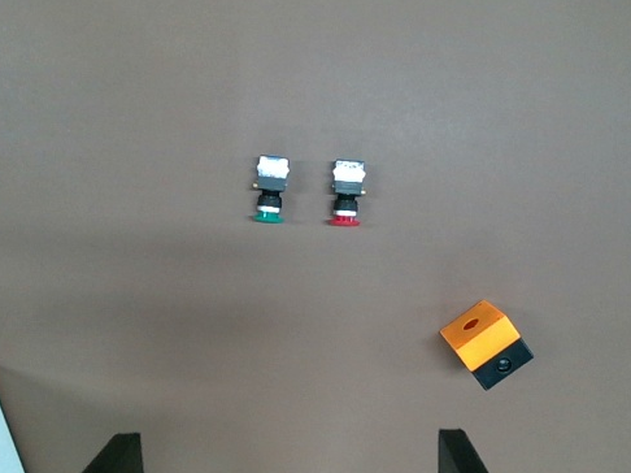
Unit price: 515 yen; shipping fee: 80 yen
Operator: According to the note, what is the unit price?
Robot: 515 yen
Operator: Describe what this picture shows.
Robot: A view of a plain grey-brown surface holding two small push-button components and a block, with dark gripper fingers at the bottom edge.
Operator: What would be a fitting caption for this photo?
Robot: Two small push buttons and a two-tone block lie on a plain surface.
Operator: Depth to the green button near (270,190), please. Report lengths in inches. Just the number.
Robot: 23.9
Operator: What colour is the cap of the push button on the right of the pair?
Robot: Red
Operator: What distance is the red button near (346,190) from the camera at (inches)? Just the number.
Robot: 23.6
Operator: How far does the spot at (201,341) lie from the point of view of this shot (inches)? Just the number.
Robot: 25.6
